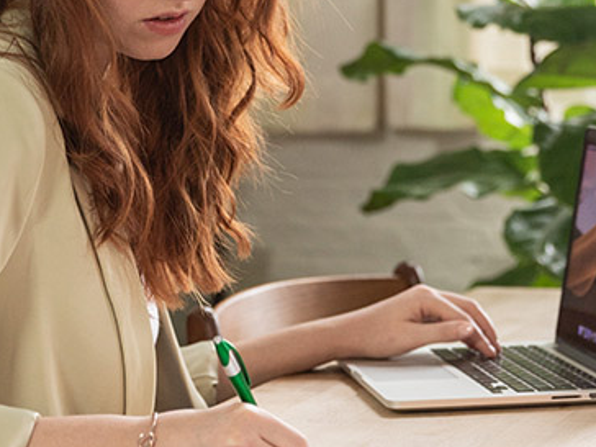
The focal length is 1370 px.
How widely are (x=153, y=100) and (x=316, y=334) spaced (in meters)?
0.34

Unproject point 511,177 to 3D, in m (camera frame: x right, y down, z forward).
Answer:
(0.45, -0.10, 2.90)

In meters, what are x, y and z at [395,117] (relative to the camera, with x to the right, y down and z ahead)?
(0.24, -0.27, 3.45)

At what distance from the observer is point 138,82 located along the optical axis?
58.4 inches

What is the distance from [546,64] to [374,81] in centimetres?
97

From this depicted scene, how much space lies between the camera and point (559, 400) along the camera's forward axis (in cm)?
143

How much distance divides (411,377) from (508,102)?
1586mm

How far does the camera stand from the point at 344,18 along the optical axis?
3417mm

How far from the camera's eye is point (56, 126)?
119 centimetres

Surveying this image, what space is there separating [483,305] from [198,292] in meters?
0.64

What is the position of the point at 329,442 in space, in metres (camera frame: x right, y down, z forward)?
(0.03, 0.20, 1.28)

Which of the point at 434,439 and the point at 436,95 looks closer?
the point at 434,439

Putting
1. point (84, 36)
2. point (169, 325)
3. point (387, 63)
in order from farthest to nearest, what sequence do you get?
point (387, 63), point (169, 325), point (84, 36)

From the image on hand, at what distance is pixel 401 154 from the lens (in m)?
3.48

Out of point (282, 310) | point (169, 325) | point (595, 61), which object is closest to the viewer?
point (169, 325)

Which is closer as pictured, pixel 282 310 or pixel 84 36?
pixel 84 36

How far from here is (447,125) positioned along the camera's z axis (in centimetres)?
342

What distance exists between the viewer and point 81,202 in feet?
4.00

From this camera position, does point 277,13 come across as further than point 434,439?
Yes

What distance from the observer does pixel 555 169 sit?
8.14ft

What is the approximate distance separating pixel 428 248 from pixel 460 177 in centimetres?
61

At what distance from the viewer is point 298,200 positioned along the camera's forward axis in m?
3.56

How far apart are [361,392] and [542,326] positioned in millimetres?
439
